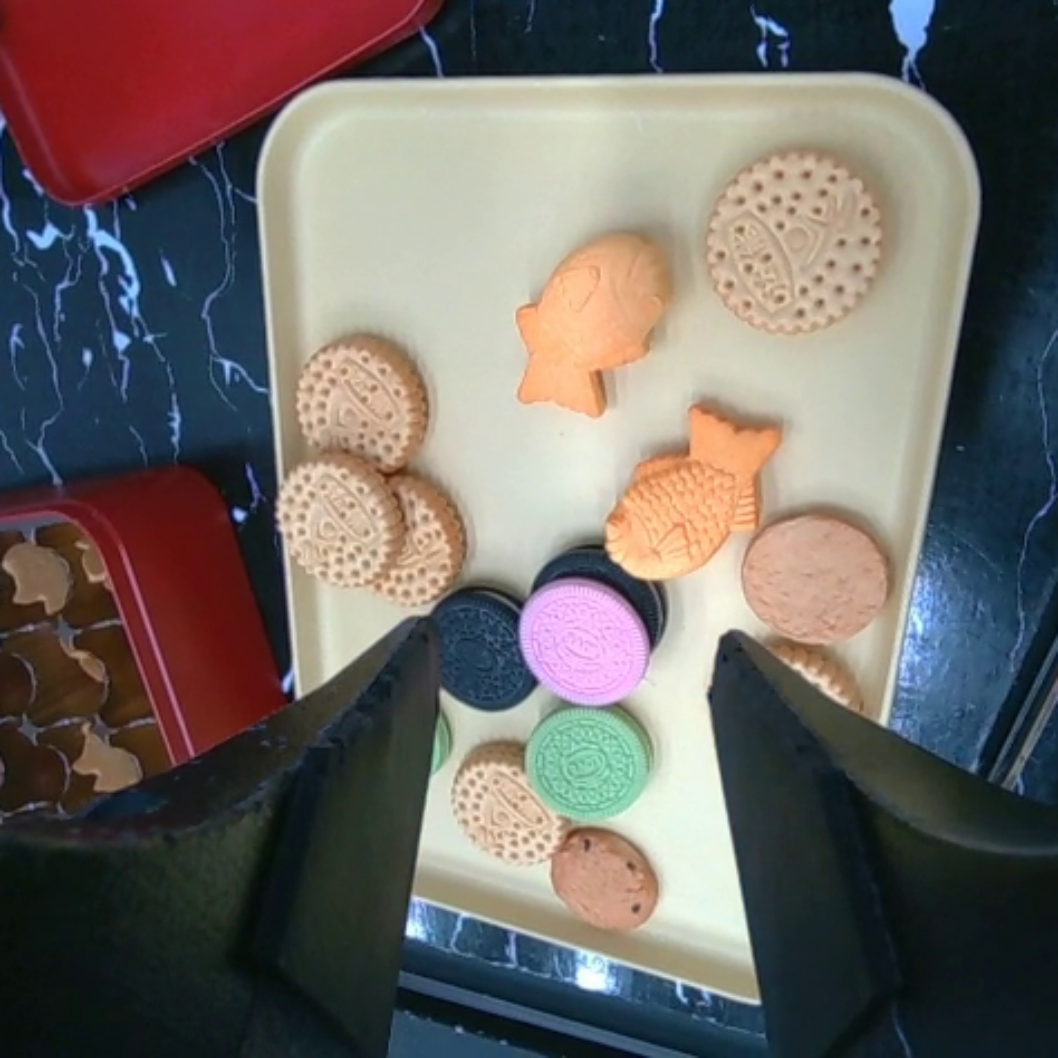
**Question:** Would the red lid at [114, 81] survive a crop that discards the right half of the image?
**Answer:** yes

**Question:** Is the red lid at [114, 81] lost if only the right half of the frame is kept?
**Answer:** yes

